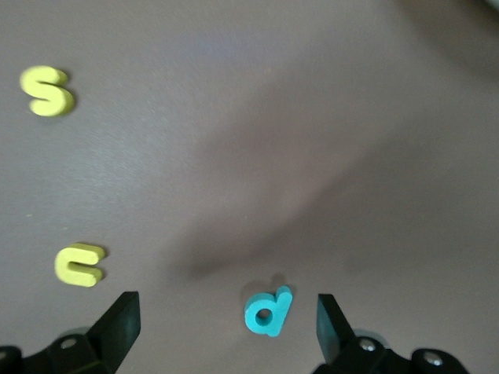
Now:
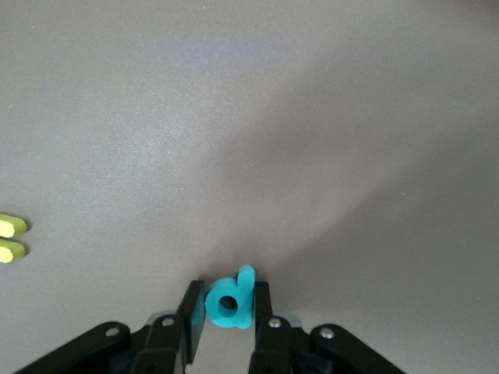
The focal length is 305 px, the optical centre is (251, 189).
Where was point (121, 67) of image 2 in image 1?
[195, 116]
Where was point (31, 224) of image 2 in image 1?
[108, 251]
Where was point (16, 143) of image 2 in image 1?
[96, 181]
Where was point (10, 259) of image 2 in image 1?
[94, 283]
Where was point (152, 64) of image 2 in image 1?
[222, 115]
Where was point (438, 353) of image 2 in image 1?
[448, 337]
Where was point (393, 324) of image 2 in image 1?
[414, 316]
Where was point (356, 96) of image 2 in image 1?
[387, 140]
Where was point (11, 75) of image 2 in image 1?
[94, 123]
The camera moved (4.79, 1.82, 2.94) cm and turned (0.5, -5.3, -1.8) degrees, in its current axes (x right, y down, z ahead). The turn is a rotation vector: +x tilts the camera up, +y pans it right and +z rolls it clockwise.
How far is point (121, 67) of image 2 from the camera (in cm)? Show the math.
Match in image 1: (195, 116)
Lens distortion: small
With the camera's turn undone = (195, 116) rotated by (-0.5, 5.3, 1.8) degrees = (226, 118)
Parallax in x = 226 - 121 = 105 px
Pixels from centre = 226 - 251 = -25 px
Depth = (focal length × move right - pixels from centre × move ahead) / parallax = (305 × 4.79 - (-25) × 2.94) / 105 = (1460.95 - (-73.5)) / 105 = 1534.45 / 105 = 14.6 cm
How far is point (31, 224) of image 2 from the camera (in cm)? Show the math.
Match in image 1: (108, 251)
Lens distortion: small
With the camera's turn undone = (108, 251) rotated by (-0.5, 5.3, 1.8) degrees = (139, 247)
Parallax in x = 139 - 31 = 108 px
Pixels from centre = 139 - 251 = -112 px
Depth = (focal length × move right - pixels from centre × move ahead) / parallax = (305 × 4.79 - (-112) × 2.94) / 108 = (1460.95 - (-329.28)) / 108 = 1790.23 / 108 = 16.6 cm
